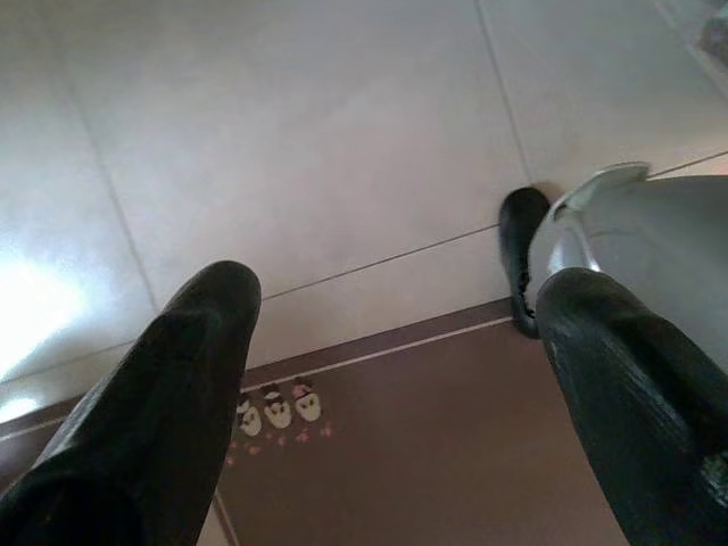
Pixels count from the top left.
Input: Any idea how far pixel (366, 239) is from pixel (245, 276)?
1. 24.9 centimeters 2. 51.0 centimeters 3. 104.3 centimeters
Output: 2
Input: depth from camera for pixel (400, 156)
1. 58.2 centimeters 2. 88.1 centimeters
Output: 1
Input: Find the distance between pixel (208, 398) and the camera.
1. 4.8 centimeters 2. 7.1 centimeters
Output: 2
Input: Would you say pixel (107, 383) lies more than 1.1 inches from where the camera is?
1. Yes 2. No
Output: 1
